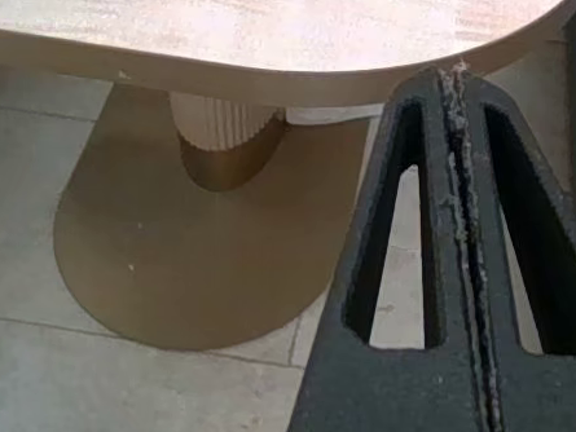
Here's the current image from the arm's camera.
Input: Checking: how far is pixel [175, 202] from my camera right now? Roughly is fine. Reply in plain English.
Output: About 116 cm.
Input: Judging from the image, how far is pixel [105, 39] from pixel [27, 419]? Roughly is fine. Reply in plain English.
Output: Somewhere around 77 cm.
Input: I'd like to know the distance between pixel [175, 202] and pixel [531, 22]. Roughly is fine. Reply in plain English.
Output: About 87 cm.
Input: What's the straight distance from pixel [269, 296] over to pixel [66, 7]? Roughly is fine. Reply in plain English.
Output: The distance is about 77 cm.
